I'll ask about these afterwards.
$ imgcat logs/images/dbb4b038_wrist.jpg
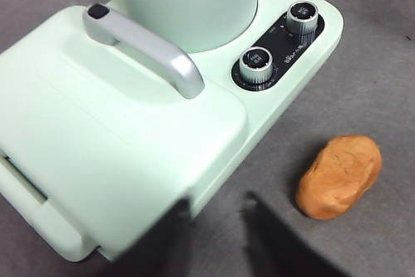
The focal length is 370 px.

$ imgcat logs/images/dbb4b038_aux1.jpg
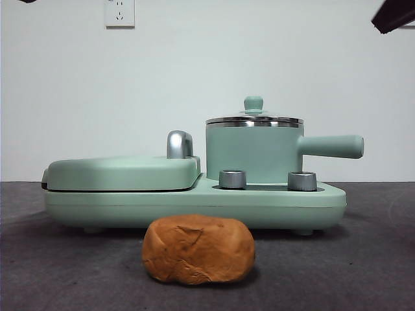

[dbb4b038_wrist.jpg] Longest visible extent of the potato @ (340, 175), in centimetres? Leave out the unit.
9.0
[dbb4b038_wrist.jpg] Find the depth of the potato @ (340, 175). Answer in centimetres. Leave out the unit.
32.9
